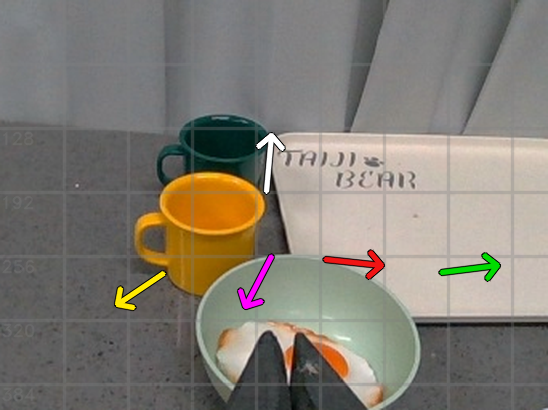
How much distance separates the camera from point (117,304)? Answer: 18.2 inches
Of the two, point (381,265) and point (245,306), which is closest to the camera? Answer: Point (245,306)
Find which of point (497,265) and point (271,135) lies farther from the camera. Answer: Point (271,135)
